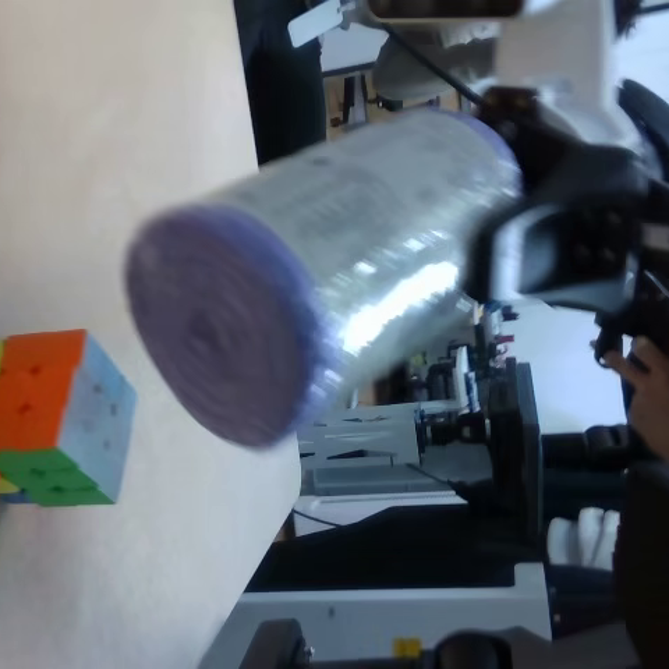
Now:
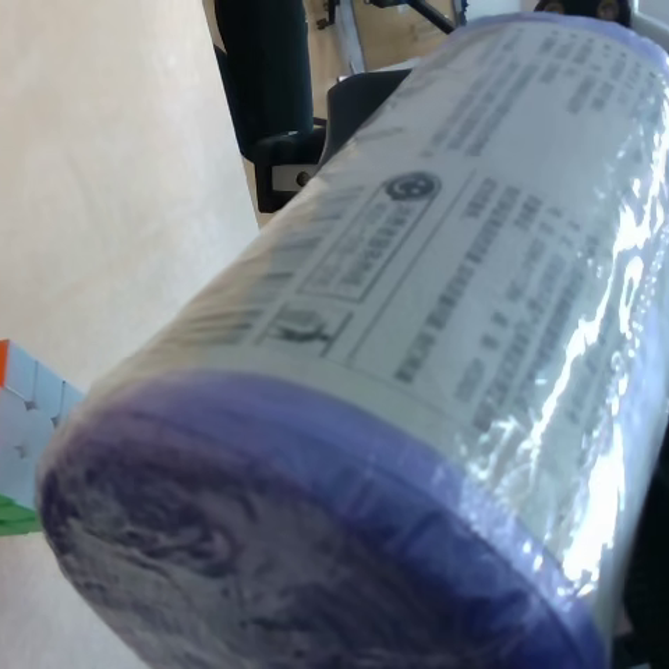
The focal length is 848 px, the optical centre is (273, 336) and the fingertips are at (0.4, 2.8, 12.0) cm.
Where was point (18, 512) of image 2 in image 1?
[78, 479]
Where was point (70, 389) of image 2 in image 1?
[128, 387]
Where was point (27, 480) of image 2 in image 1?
[88, 452]
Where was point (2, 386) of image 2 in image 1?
[78, 367]
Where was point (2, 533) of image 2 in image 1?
[55, 502]
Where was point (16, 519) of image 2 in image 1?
[73, 487]
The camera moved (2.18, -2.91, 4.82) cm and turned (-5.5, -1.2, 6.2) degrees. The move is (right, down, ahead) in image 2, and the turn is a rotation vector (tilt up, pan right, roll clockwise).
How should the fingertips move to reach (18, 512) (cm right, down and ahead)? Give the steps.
In image 1: (78, 479)
Lens distortion: small
Without the rotation = (78, 479) rotated by (5.5, 1.2, -6.2) degrees = (111, 415)
Shift in y = 415 − 512 = -97 px
Pixels from centre = 415 − 336 = 79 px
Depth = (focal length × move down − pixels from centre × move ahead) ÷ shift = (848 × (-2.91) − 79 × 4.82) ÷ (-97) = (-2467.68 − 380.78) ÷ (-97) = -2848.46 ÷ (-97) = 29.4 cm
Right of the camera = (x − centre x) × depth ÷ focal length = (18 − 273) × 29.4 ÷ 848 = -8.8 cm
Down from the camera = (y − centre y) × depth ÷ focal length = (512 − 336) × 29.4 ÷ 848 = 6.1 cm
From the fingertips = (right, down, depth) − fingertips = (-8.8, 6.1, 29.4) − (0.4, 2.8, 12.0) = (-9.2, 3.3, 17.4) cm
Between the fingers? no
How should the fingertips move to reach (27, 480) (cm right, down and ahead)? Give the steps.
In image 1: (88, 452)
Lens distortion: small
Without the rotation = (88, 452) rotated by (5.5, 1.2, -6.2) degrees = (117, 388)
Shift in y = 388 − 480 = -92 px
Pixels from centre = 388 − 336 = 52 px
Depth = (focal length × move down − pixels from centre × move ahead) ÷ shift = (848 × (-2.91) − 52 × 4.82) ÷ (-92) = (-2467.68 − 250.64) ÷ (-92) = -2718.32 ÷ (-92) = 29.5 cm
Right of the camera = (x − centre x) × depth ÷ focal length = (27 − 273) × 29.5 ÷ 848 = -8.6 cm
Down from the camera = (y − centre y) × depth ÷ focal length = (480 − 336) × 29.5 ÷ 848 = 5.0 cm
From the fingertips = (right, down, depth) − fingertips = (-8.6, 5.0, 29.5) − (0.4, 2.8, 12.0) = (-9.0, 2.2, 17.5) cm
Between the fingers? no
